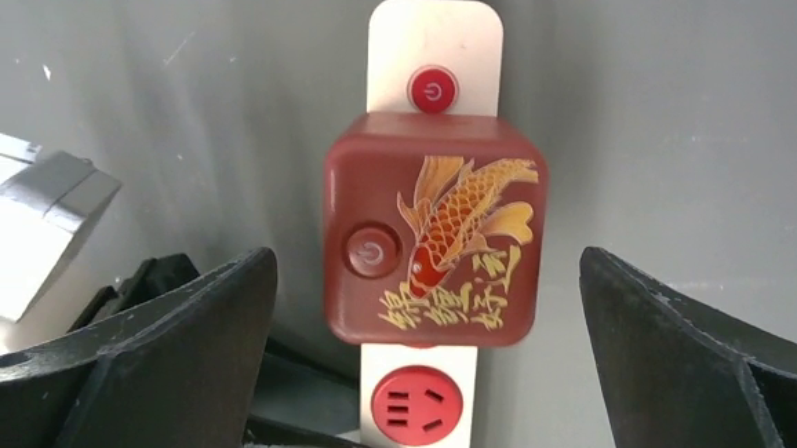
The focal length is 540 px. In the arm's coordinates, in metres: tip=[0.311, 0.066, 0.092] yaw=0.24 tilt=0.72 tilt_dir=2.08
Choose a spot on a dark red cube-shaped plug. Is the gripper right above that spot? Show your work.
Dark red cube-shaped plug: pixel (436, 197)
Spot straight below the gripper: (427, 258)
Offset right in the image ~ 0.005 m
Offset up in the image ~ 0.019 m
Image right, in the arm's axes = (cos(yaw), sin(yaw)) = (cos(0.24), sin(0.24)) = (0.971, 0.238)
Image up, in the arm's axes = (-sin(yaw), cos(yaw)) = (-0.238, 0.971)
Move = offset right * image right + offset up * image up = 0.005 * (0.971, 0.238) + 0.019 * (-0.238, 0.971) = (0.000, 0.020) m
Target = tip + move = (0.311, 0.066) + (0.000, 0.020) = (0.311, 0.086) m
Distance to move = sqrt(0.000**2 + 0.020**2) = 0.02000 m
Lined up (within 0.02 m)? 0.02000 >= 0.02, so no
